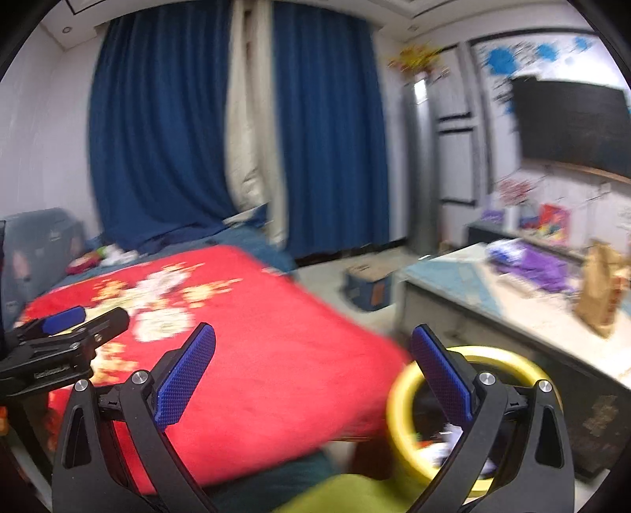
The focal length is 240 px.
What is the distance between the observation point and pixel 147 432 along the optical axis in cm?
4.3

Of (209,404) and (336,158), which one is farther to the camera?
(336,158)

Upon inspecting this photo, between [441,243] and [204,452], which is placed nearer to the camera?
[204,452]

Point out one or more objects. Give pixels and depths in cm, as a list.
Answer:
- yellow bin (398, 399): 26.7 cm

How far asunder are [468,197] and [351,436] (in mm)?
2436

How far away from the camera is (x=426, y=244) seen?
227.5 centimetres

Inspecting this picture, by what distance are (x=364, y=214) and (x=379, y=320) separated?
4.050 ft

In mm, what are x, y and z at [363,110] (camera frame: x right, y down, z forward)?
(477, -1430, 1974)

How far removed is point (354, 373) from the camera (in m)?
0.256

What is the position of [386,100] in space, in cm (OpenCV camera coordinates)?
(76.8, -167.3, 206.8)

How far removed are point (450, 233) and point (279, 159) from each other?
1889 mm

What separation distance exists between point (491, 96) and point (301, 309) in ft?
8.170

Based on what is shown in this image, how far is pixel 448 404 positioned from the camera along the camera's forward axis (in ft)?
0.235

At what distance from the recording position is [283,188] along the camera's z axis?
195.7 centimetres

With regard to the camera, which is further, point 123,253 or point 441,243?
point 441,243

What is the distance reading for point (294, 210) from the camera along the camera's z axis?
2.017 meters

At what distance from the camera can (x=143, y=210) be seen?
4.655 ft

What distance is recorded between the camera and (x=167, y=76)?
48.57 inches
